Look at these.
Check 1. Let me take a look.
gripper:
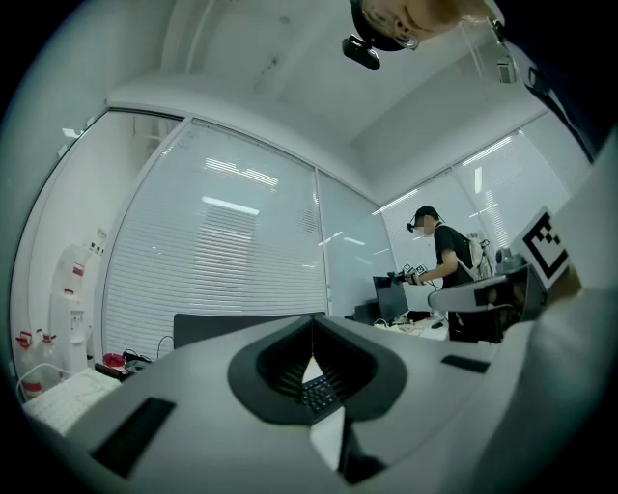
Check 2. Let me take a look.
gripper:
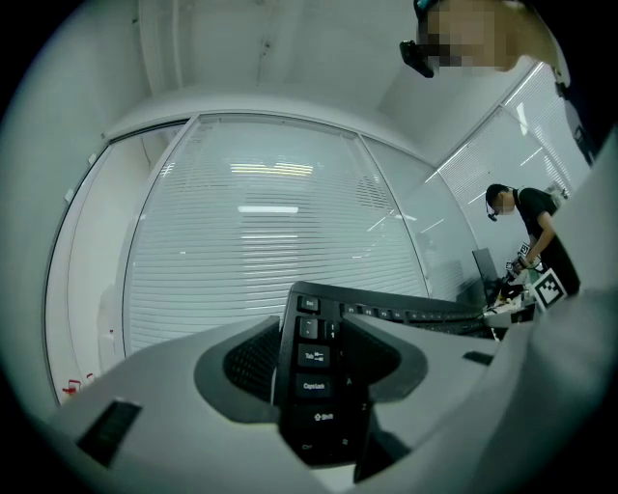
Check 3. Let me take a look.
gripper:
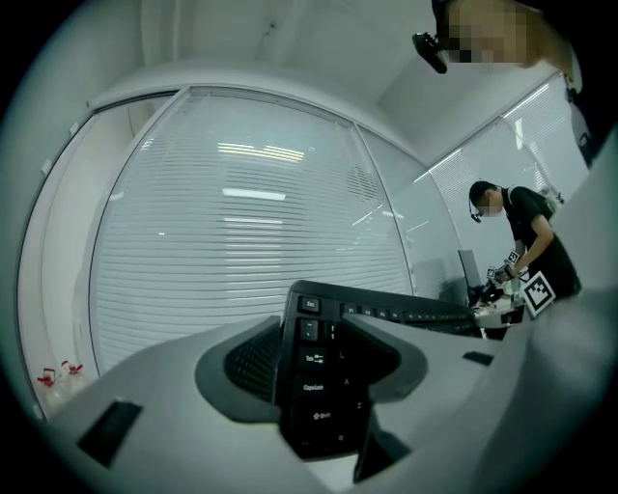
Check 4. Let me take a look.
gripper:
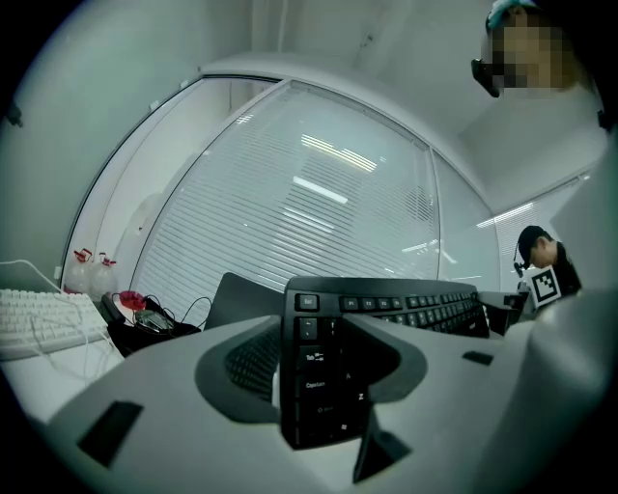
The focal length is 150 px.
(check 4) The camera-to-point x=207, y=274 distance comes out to 15.3 inches.
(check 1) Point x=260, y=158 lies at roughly 39.9 inches from the camera.
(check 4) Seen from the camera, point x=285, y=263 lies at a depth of 17.6 inches.
